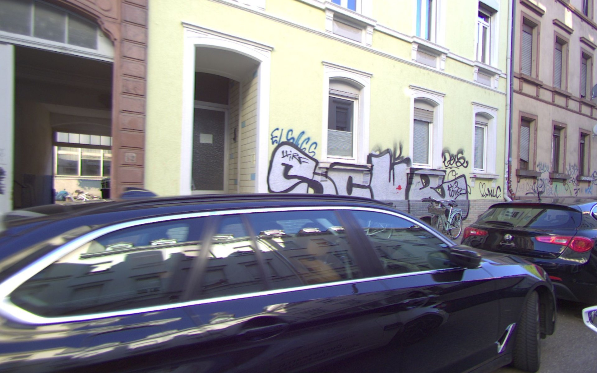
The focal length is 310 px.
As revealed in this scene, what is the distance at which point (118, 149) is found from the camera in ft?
15.0

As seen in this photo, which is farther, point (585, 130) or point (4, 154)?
point (585, 130)

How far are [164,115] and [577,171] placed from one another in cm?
1732

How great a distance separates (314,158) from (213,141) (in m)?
2.83

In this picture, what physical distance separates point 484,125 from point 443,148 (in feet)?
8.37

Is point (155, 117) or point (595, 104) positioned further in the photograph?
point (595, 104)

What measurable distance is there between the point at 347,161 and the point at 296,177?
1269mm

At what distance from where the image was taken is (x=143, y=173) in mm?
4862

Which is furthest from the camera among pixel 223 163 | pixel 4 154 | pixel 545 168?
pixel 545 168

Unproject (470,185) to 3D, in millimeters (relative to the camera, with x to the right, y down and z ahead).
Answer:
(5198, -96, 9371)

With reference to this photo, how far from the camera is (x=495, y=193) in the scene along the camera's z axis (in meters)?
10.0

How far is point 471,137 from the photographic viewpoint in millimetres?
9437

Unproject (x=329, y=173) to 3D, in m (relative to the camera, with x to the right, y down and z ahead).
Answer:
(0.63, -0.33, 6.68)

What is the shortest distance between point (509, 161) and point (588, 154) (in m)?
6.98

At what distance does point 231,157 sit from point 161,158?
267 cm

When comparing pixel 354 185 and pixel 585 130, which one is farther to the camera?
pixel 585 130

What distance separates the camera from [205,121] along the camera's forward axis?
7.46 metres

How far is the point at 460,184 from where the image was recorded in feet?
29.8

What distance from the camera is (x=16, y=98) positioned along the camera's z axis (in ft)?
29.5

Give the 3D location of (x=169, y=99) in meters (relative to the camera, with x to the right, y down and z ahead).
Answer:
(-2.15, -1.41, 5.01)

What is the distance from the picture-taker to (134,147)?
15.4 ft

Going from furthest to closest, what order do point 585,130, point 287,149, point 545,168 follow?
point 585,130 → point 545,168 → point 287,149

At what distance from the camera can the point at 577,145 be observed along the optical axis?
45.9 feet
